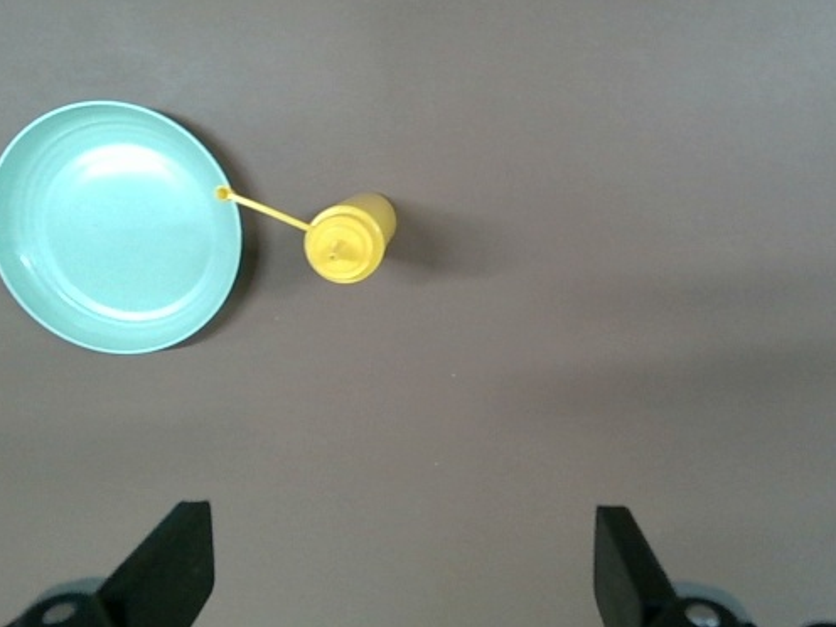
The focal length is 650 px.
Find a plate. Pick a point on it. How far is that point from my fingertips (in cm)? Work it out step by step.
Where the fingertips would meet: at (409, 520), depth ~ 16.4 cm
Plate: at (113, 241), depth ~ 52.9 cm
Forward = object depth - fingertip depth = 52.9 - 16.4 = 36.5 cm
Right of the fingertips ~ -26.5 cm
Down from the fingertips ~ -9.3 cm
Straight-line distance = sqrt(forward**2 + right**2 + down**2) = sqrt(36.5**2 + (-26.5)**2 + (-9.3)**2) = 46.1 cm
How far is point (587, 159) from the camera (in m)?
0.523
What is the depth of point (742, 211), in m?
0.534
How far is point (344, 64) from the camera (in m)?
0.508
